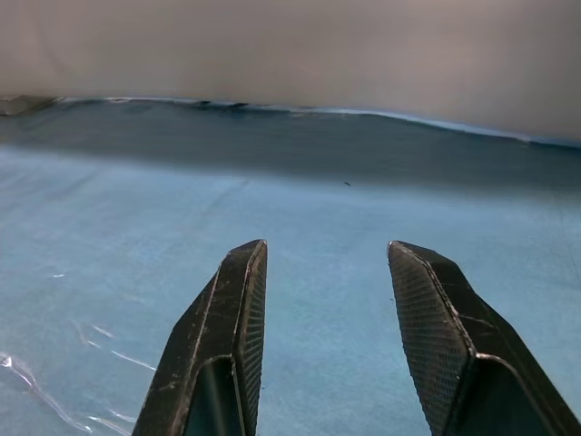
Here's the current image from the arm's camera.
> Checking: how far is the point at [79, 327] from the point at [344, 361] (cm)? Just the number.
19.7
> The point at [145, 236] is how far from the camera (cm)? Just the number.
35.4
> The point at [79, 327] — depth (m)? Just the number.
0.267
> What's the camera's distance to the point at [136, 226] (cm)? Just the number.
37.0
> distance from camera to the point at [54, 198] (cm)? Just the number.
44.4
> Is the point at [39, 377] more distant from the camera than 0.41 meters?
no
